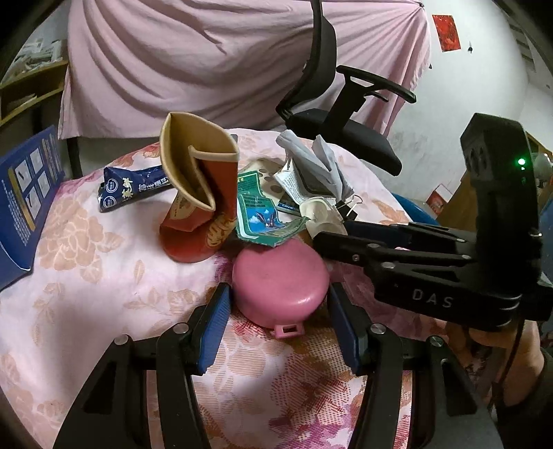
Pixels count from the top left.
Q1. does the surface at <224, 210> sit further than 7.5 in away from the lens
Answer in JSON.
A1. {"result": false}

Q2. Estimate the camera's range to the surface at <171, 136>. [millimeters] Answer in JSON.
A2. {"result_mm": 95}

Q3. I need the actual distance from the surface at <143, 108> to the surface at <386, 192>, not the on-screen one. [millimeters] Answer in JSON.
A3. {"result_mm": 986}

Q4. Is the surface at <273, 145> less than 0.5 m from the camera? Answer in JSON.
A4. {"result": true}

